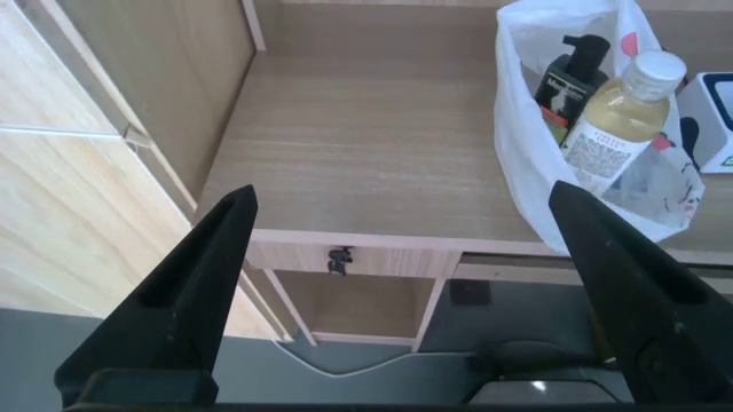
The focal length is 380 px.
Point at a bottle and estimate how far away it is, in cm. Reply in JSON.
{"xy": [624, 115], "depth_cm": 32.0}
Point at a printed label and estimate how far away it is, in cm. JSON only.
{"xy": [599, 153], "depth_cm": 35.4}
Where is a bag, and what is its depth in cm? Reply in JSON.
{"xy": [655, 193], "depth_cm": 41.1}
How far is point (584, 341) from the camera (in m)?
1.050
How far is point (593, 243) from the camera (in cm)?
10.4
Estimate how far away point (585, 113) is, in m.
0.351
